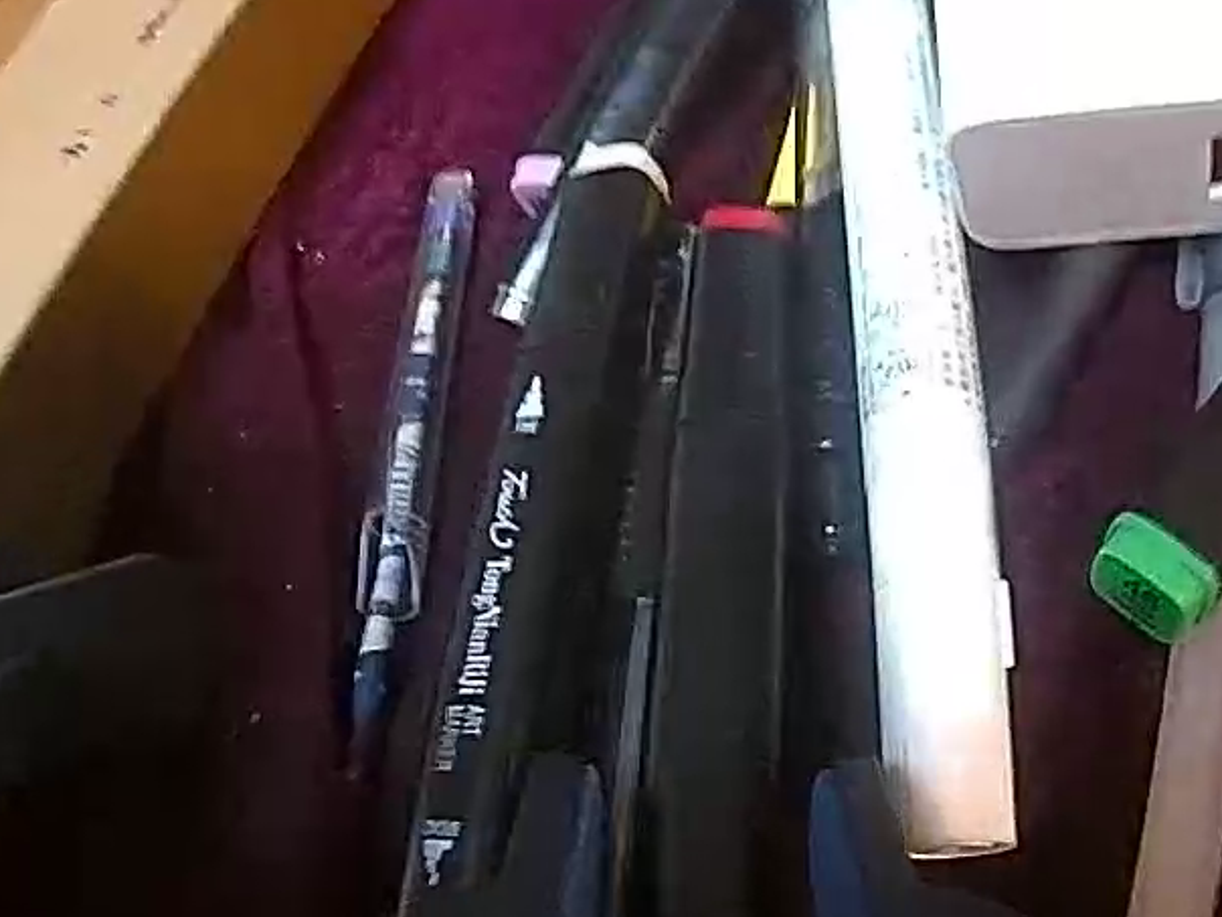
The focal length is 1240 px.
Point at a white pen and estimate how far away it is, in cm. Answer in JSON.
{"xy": [913, 367], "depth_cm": 14.2}
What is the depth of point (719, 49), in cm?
18.5
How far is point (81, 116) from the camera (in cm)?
30.7
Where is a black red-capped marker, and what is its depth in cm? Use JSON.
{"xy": [711, 691], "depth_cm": 12.5}
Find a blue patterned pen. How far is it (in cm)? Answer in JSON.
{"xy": [407, 428], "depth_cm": 18.6}
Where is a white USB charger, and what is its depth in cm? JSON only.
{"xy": [1115, 13], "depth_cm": 13.4}
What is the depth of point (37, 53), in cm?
36.0
